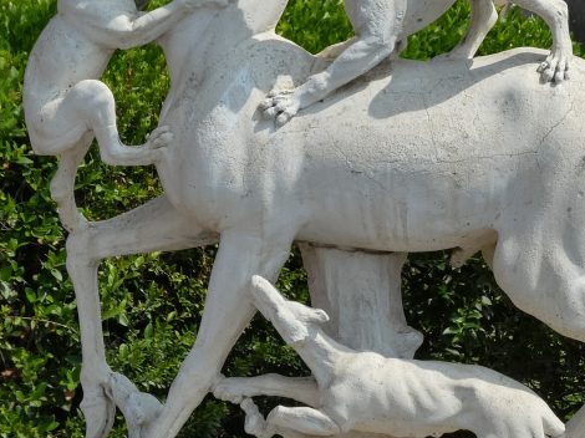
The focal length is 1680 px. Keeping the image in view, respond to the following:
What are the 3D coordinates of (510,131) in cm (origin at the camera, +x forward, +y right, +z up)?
(355, 46, 19)

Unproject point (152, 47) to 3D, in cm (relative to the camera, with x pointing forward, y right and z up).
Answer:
(502, -42, 51)

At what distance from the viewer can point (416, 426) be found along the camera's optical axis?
360cm

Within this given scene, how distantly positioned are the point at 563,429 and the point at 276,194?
2.63ft

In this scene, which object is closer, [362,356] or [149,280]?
[362,356]

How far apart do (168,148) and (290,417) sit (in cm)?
65

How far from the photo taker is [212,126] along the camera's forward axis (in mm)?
3639

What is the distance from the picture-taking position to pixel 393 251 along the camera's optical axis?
3.76 m

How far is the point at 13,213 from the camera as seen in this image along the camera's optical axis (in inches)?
181

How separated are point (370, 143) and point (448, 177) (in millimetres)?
184

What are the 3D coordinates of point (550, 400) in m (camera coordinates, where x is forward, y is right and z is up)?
(4.83, 0.75, -0.52)

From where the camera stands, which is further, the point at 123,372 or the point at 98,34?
the point at 123,372

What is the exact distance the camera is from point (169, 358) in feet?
15.8

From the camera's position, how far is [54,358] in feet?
15.7

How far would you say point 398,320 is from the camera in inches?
150

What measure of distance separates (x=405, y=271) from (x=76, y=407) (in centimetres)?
102

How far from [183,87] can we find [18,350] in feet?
4.05

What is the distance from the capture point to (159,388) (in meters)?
4.94

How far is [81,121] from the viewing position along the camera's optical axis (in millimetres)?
3711

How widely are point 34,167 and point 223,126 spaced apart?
1163mm

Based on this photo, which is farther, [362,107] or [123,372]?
[123,372]
